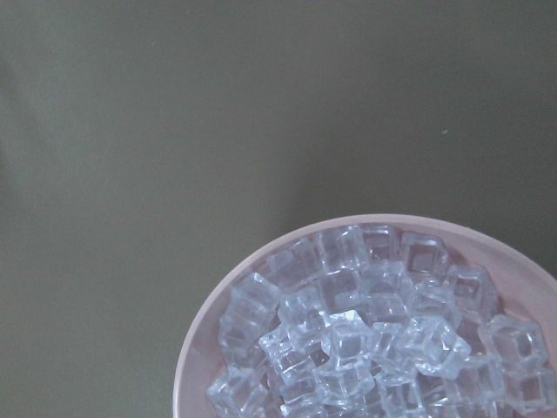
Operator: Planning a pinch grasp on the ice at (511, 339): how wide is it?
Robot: 2.6 centimeters
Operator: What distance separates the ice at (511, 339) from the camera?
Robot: 21.2 centimeters
